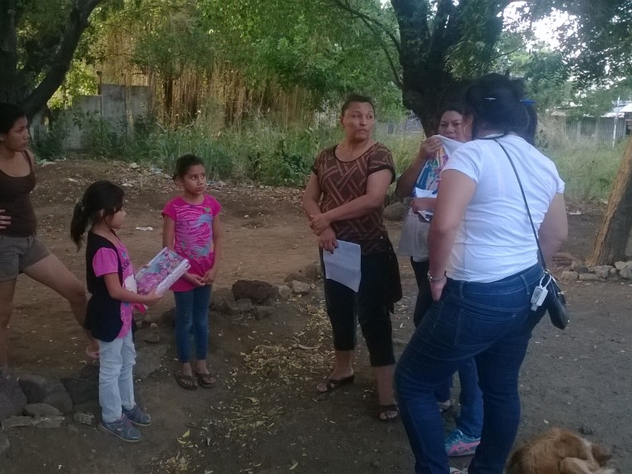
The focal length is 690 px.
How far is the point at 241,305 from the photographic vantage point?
5744 mm

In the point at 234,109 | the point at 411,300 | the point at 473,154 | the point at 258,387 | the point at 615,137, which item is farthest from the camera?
the point at 615,137

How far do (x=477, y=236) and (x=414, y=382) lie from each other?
69 centimetres

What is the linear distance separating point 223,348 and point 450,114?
95.6 inches

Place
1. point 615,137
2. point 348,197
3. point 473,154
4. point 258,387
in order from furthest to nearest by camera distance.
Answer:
point 615,137
point 258,387
point 348,197
point 473,154

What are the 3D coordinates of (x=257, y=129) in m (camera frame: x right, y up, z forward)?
(-1.34, 2.47, 15.85)

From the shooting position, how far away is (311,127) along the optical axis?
649 inches

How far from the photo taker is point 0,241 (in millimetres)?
4039

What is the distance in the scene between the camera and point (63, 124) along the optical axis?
15.1 m

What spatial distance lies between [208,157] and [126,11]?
3997 millimetres

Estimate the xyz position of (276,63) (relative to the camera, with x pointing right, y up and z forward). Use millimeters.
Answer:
(-898, 3916, 15670)

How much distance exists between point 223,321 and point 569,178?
1073 centimetres

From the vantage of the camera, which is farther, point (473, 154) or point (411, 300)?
point (411, 300)

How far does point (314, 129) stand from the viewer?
16.2 meters

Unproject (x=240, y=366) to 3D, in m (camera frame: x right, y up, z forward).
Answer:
(-0.55, -0.94, 5.00)

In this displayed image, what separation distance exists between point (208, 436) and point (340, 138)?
1235 centimetres

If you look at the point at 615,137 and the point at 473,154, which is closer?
the point at 473,154

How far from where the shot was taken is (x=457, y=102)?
4.01 m

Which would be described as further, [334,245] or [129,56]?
[129,56]

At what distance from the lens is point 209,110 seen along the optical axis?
53.6ft

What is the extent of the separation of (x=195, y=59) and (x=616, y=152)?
10.5 m

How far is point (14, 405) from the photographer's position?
3736 mm

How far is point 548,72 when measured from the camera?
6.56 meters
